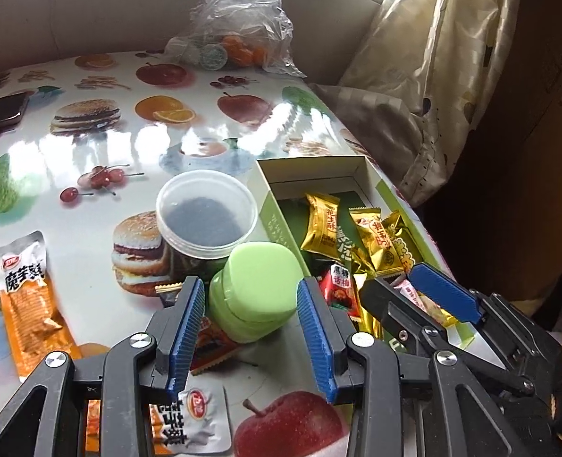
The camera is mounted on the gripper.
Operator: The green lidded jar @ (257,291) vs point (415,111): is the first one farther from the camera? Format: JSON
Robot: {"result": false}
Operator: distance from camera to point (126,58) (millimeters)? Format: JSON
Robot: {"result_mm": 385}
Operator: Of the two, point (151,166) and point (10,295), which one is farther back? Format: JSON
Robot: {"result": "point (151,166)"}
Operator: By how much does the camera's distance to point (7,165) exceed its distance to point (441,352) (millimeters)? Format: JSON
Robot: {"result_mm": 129}
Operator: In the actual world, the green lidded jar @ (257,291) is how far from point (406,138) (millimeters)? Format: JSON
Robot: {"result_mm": 624}
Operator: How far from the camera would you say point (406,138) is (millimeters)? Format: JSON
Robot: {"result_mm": 635}
